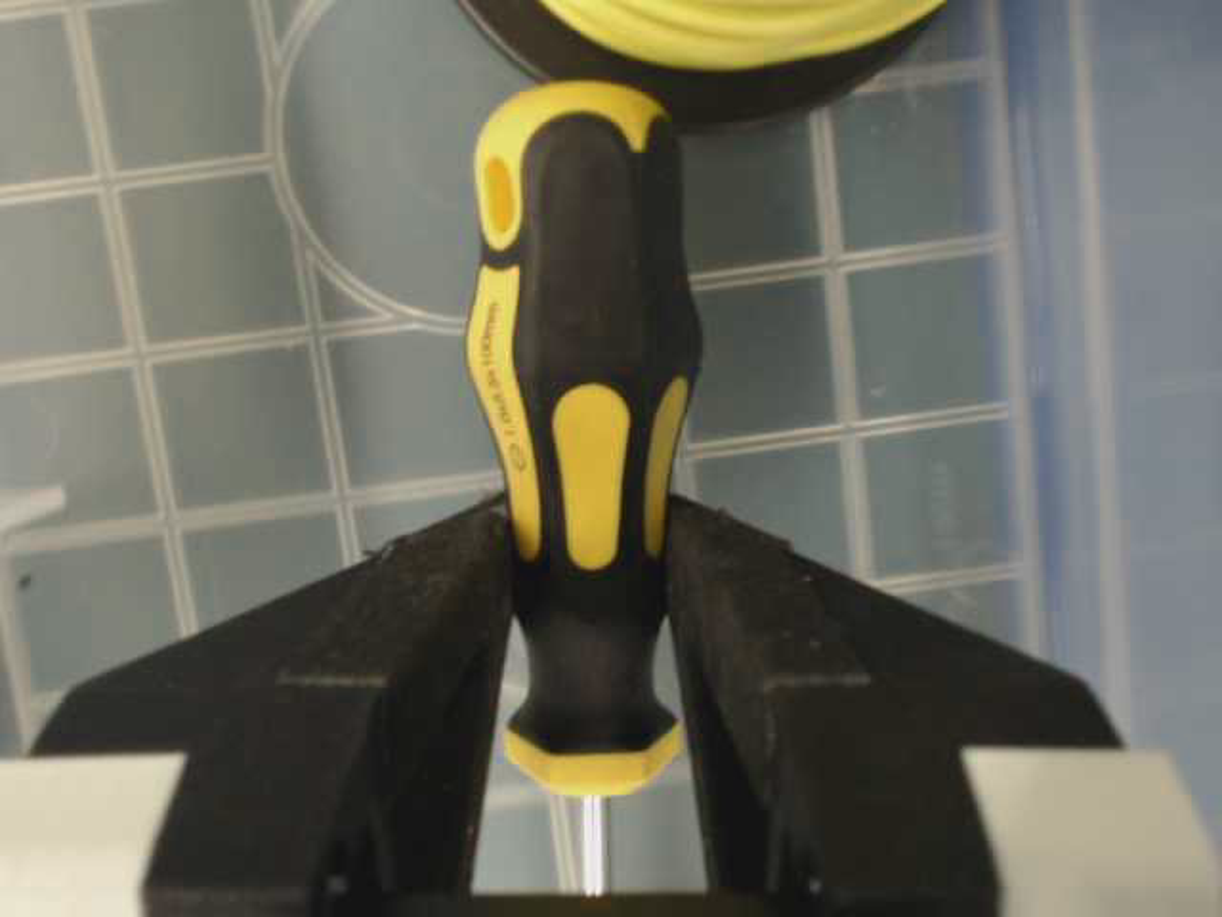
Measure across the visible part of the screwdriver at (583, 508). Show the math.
Physical size ≈ 7.5 cm
Edges: (583, 83), (583, 795)
Apparent size = 795 - 83 = 712 px
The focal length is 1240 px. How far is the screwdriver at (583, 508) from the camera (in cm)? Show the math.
Depth = focal length * physical size / apparent size = 1240 * 7.5 / 712 = 13.1 cm
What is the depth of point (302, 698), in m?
0.088
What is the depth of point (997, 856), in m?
0.076
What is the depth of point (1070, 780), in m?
0.077
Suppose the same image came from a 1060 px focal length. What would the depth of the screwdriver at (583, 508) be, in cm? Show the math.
Depth = focal length * physical size / apparent size = 1060 * 7.5 / 712 = 11.2 cm
